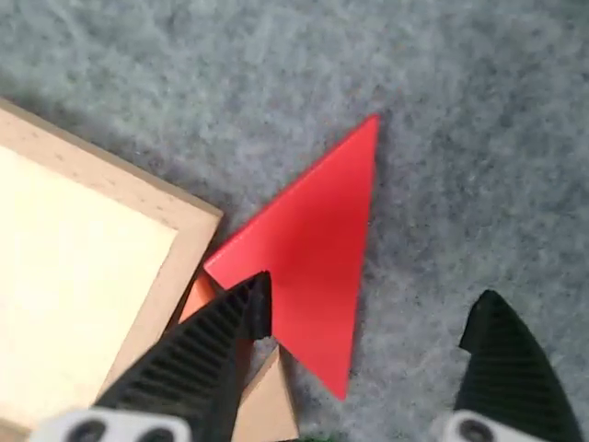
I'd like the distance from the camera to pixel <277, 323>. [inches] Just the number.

5.4

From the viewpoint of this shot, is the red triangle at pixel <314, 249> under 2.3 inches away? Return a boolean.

false

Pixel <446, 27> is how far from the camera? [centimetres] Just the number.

11.9

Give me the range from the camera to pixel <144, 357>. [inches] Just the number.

3.5

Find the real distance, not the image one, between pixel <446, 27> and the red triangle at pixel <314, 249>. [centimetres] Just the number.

7.4

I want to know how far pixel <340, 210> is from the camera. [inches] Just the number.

4.9

